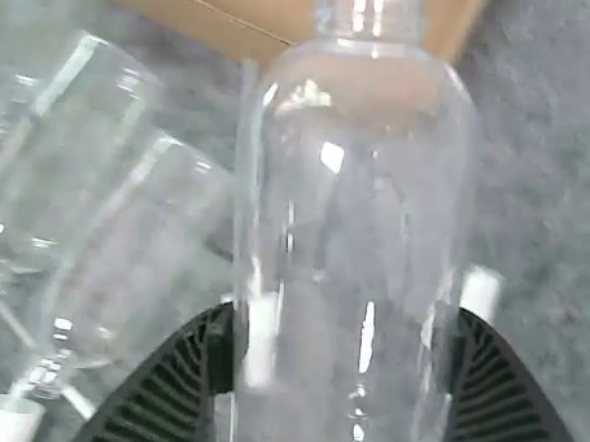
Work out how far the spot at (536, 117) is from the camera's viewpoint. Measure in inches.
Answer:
11.3
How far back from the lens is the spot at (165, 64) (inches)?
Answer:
11.1
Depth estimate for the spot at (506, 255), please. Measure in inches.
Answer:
10.8
